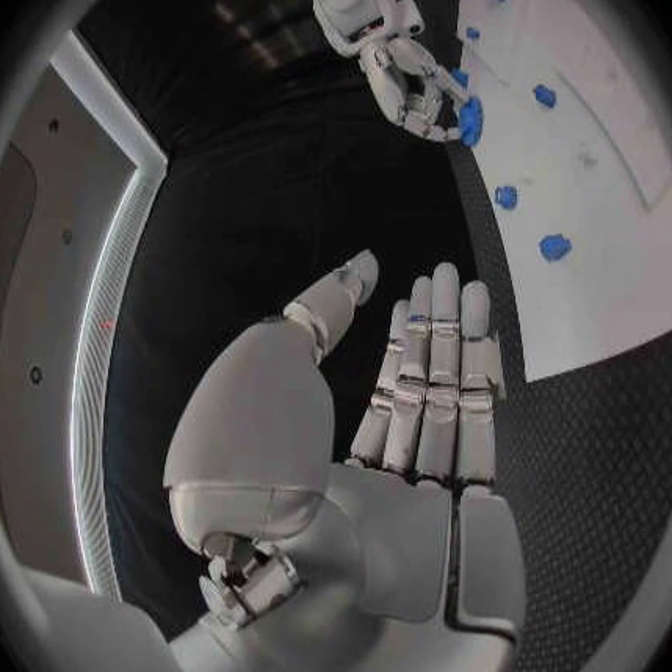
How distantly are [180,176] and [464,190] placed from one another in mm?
1720

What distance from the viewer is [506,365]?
20.8 cm

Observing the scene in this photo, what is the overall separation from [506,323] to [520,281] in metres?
0.051

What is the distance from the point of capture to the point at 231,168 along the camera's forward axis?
99.4cm

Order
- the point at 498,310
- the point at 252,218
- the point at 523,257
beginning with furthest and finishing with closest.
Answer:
1. the point at 252,218
2. the point at 498,310
3. the point at 523,257

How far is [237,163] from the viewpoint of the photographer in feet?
3.247

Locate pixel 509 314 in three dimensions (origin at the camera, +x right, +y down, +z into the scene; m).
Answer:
(0.205, -0.022, 0.204)

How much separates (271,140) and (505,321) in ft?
4.163

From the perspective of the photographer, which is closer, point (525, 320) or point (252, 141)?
point (525, 320)

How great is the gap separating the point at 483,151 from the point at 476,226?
96 millimetres

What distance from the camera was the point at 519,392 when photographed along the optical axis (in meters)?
0.180

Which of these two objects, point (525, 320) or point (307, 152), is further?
point (307, 152)

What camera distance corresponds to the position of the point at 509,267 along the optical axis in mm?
193

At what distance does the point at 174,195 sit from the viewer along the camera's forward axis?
109.5 centimetres

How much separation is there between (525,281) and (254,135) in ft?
4.668

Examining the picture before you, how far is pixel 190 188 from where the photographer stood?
1056mm

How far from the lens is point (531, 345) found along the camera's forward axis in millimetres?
159

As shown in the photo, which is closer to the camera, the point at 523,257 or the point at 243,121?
the point at 523,257

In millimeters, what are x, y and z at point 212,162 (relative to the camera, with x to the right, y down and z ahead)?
(-788, -888, 1064)

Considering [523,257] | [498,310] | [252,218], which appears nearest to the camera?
[523,257]

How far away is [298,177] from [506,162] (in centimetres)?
87.6

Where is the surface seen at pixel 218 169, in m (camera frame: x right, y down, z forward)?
(-0.700, -0.794, 1.024)

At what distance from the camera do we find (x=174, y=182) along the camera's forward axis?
3.731 feet
